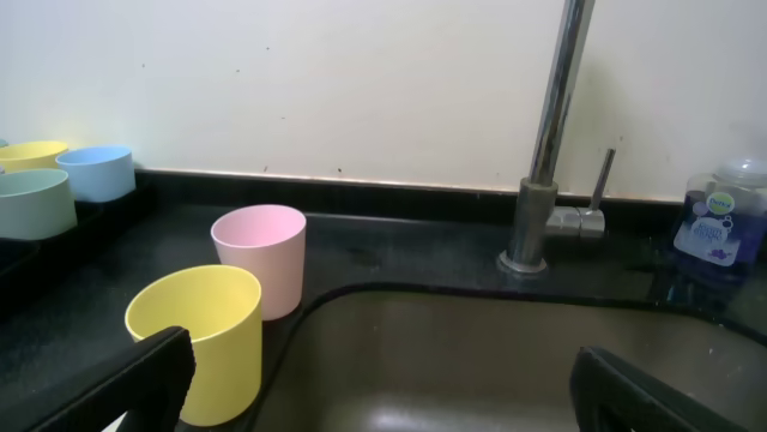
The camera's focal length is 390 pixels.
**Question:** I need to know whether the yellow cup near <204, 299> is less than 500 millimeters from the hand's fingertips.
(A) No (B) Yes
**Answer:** B

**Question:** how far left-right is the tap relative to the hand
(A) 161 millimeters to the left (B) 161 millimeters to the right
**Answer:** B

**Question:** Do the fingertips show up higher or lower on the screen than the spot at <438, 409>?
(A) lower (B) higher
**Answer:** B

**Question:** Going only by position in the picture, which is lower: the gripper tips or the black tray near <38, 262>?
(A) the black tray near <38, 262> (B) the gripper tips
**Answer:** B

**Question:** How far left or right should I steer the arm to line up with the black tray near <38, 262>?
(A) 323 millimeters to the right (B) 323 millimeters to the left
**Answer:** B

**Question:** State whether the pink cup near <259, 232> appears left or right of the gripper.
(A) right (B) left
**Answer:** B

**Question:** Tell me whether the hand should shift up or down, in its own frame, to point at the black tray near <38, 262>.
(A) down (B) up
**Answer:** A

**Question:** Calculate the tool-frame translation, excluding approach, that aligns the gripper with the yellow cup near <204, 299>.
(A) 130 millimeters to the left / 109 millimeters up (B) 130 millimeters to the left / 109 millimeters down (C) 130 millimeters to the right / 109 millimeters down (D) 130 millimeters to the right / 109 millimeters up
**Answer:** B

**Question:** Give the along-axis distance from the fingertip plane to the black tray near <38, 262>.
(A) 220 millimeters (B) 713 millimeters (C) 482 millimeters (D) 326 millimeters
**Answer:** A

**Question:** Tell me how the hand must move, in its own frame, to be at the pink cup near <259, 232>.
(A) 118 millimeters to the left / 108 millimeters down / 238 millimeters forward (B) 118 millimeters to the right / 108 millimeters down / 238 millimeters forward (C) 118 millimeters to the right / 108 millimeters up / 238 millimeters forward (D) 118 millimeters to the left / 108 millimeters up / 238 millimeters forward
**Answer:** A

